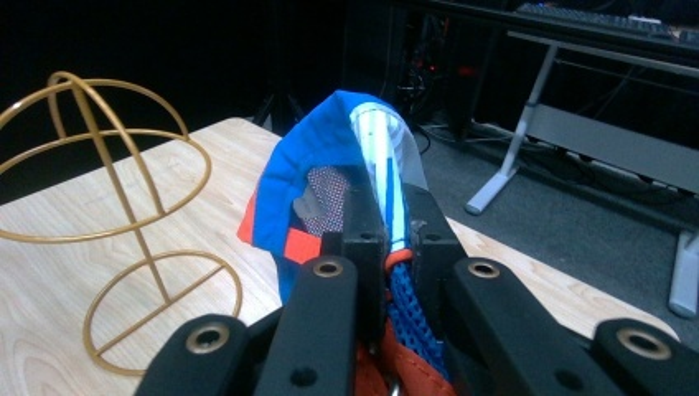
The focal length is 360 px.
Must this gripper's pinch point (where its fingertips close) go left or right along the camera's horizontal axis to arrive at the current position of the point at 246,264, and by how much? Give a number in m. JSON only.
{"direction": "left", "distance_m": 0.139}

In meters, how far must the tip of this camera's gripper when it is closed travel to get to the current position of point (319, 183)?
0.025

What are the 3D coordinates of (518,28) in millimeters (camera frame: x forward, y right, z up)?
(953, 454, 452)

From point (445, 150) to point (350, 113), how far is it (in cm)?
193.5

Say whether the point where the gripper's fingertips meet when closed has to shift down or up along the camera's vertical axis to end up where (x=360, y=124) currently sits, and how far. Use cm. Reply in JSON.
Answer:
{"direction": "up", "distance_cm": 2.8}

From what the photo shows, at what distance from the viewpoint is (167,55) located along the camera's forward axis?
1.280 m

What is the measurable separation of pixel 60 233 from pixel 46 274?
0.246ft

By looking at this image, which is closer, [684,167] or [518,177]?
[684,167]

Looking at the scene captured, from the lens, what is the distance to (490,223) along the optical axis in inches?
59.02

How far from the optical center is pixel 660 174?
4.523 ft

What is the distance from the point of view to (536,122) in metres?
1.573

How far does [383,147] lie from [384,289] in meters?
0.039

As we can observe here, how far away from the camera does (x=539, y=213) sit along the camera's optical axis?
5.170 feet

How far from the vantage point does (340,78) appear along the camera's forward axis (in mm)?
1590

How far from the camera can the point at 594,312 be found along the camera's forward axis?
432 mm

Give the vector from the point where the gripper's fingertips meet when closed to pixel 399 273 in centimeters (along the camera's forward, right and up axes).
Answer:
(-3.0, 0.3, -1.1)

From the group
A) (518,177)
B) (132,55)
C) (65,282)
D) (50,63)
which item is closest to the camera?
(65,282)

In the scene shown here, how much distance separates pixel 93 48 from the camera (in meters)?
1.103

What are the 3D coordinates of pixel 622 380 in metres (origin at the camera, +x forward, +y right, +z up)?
(0.051, 0.039, -0.026)

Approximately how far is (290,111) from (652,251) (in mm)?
1650

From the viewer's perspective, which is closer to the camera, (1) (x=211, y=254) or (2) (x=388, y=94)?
(1) (x=211, y=254)

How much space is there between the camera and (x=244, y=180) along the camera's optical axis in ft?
1.957

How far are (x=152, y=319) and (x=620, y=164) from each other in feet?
5.645

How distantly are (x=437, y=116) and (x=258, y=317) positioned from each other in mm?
2012

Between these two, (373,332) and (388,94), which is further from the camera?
(388,94)

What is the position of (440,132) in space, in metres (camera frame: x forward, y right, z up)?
(2.086, 0.536, 0.377)

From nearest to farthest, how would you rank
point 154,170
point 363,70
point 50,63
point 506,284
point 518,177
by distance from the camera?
point 506,284
point 154,170
point 50,63
point 363,70
point 518,177
